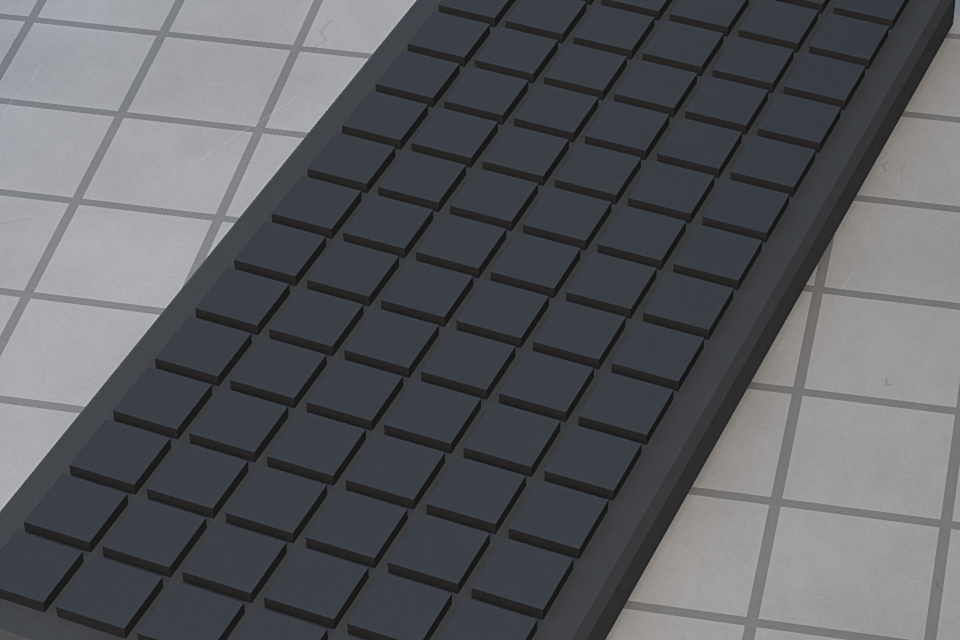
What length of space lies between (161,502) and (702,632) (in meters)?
0.12

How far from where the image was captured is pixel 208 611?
1.959ft

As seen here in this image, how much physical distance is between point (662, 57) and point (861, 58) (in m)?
0.05

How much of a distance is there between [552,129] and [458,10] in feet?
0.19

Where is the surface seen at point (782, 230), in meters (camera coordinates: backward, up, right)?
(-0.693, 0.021, 0.071)

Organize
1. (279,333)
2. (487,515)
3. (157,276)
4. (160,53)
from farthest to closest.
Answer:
(160,53)
(157,276)
(279,333)
(487,515)

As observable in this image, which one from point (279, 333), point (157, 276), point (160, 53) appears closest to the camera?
point (279, 333)

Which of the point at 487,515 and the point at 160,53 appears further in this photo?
the point at 160,53

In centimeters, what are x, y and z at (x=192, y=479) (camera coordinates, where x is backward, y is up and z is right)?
(-62.7, -3.4, -6.1)

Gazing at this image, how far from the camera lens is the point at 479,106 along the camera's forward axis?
728mm

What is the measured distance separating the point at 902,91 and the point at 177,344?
202 mm

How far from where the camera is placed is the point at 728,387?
0.65 meters

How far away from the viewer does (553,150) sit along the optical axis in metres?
0.71

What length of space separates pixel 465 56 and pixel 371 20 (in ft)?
0.17

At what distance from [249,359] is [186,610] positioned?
0.08 meters

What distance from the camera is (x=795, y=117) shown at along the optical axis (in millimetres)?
722

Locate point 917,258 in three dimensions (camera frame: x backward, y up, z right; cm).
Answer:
(-70.6, 1.5, 10.5)

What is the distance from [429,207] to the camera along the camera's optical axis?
0.70 metres

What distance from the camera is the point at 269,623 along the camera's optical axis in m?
0.59

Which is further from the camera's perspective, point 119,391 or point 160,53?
point 160,53

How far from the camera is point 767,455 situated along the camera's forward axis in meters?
0.65

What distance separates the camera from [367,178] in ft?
2.32
